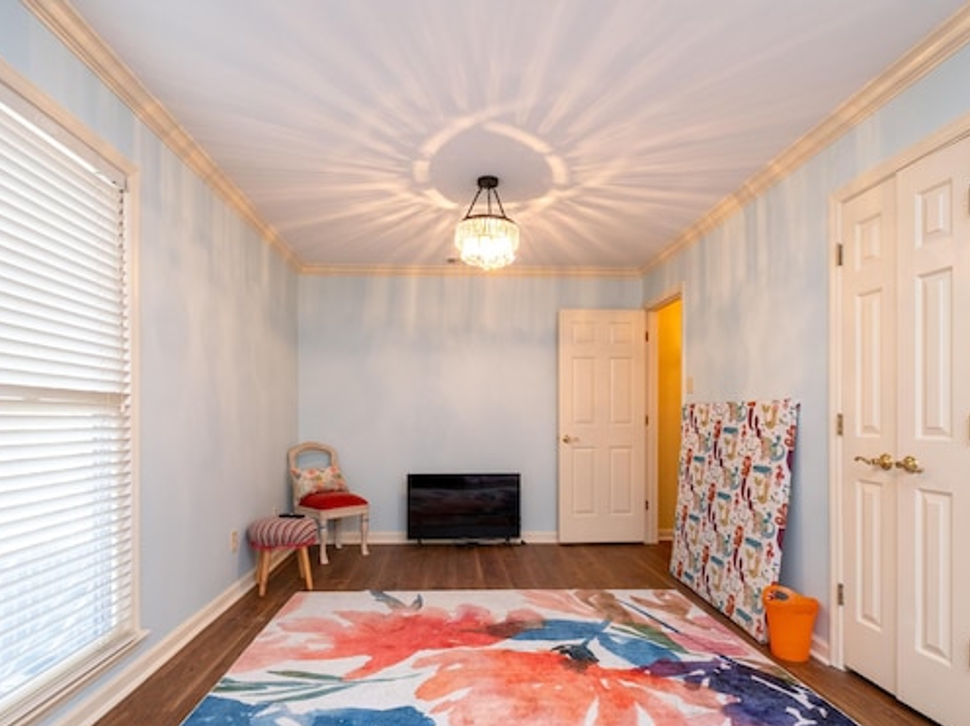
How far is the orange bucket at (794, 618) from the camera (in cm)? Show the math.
Edge pixels: (789, 588), (789, 663)
Actual span ≈ 36.0 cm
Apparent span = 663 - 588 = 75 px
Focal length ≈ 550 px
Distance = focal length * actual span / apparent span = 550 * 36.0 / 75 = 264.0 cm
